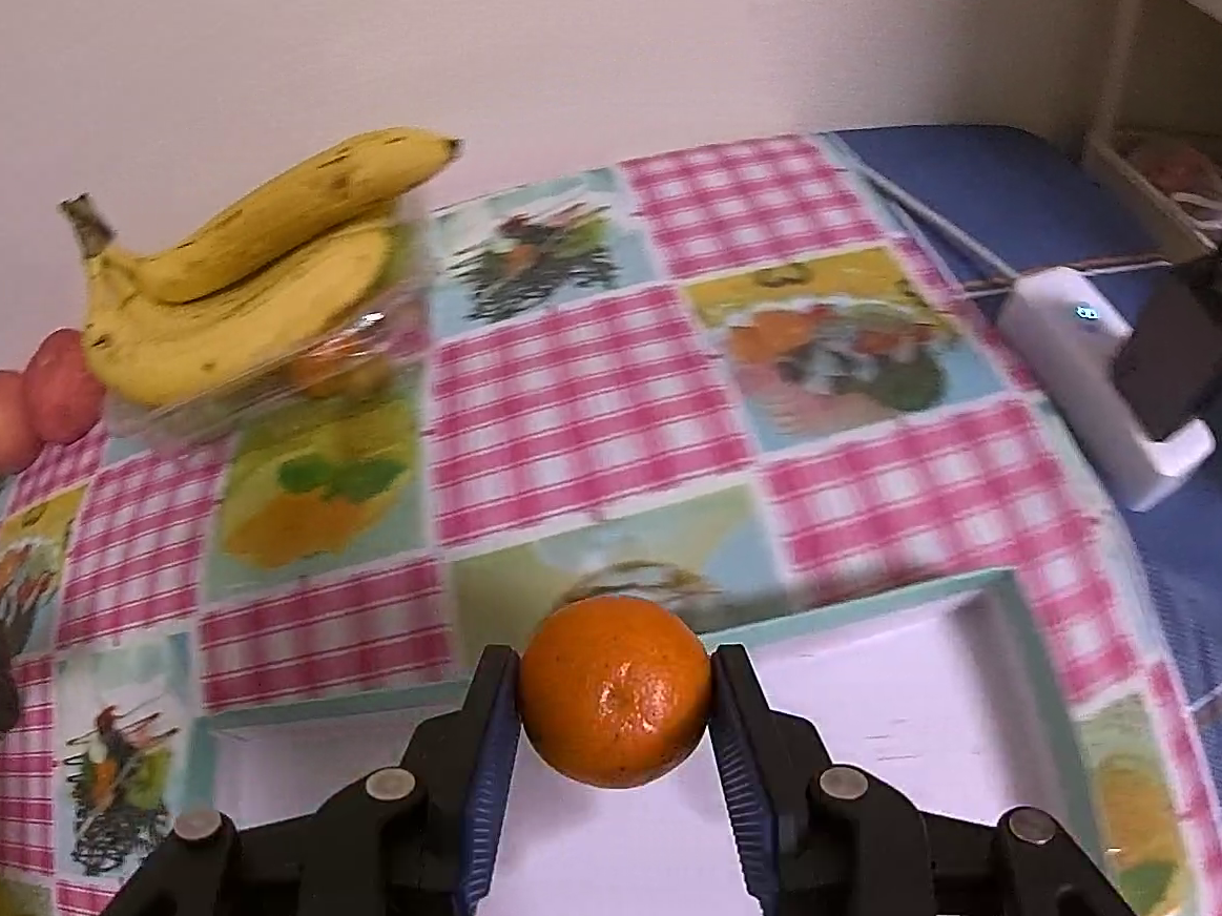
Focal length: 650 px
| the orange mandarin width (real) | 3 cm |
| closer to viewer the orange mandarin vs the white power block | the orange mandarin |
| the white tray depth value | 18 cm |
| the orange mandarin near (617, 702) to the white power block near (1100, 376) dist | 24 cm |
